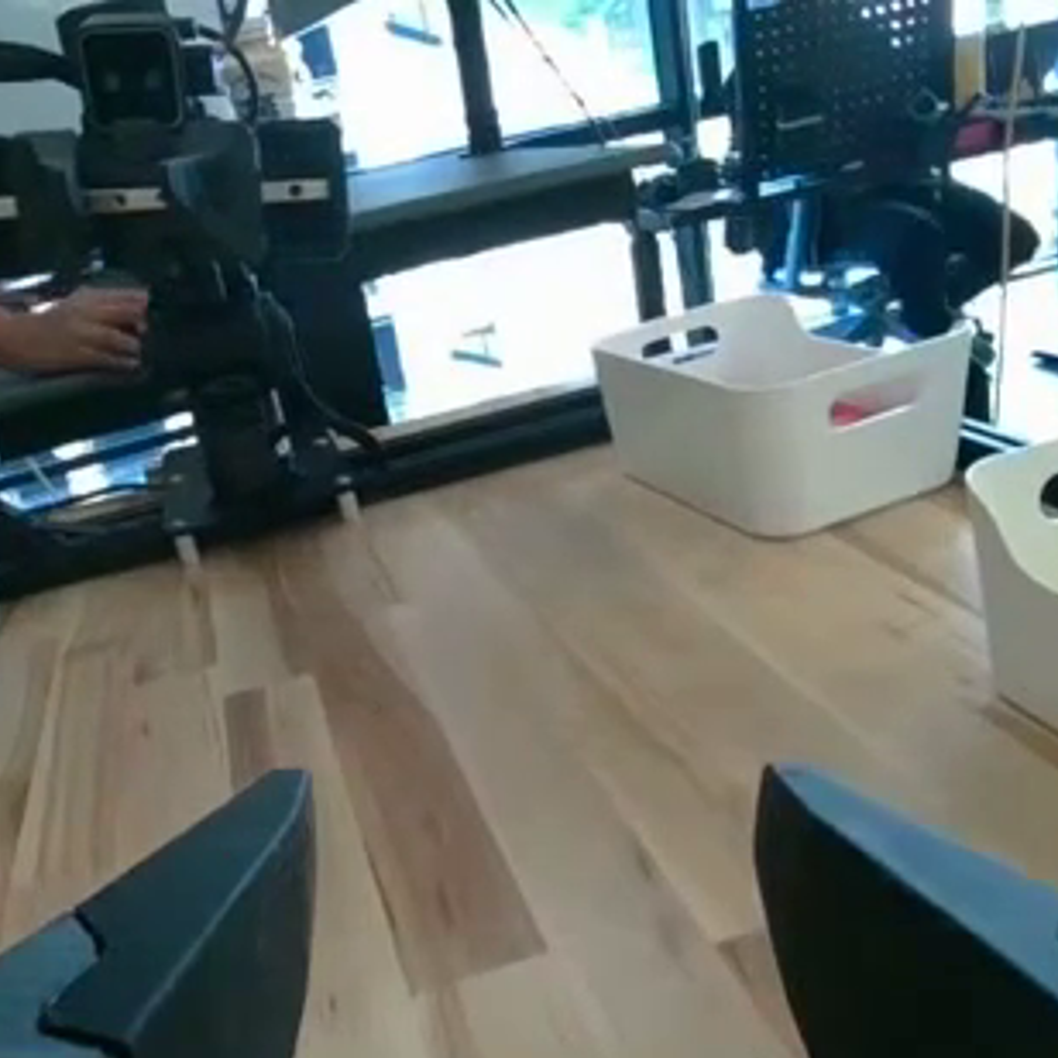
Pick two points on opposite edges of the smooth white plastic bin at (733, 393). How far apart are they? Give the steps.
Actual size ~ 20.0 cm
Opposite edges: (603, 392), (957, 442)
Apparent size = sqrt((957 - 603)**2 + (442 - 392)**2) = 358 px
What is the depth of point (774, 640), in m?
0.481
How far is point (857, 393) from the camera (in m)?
0.542
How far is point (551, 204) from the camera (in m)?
1.149
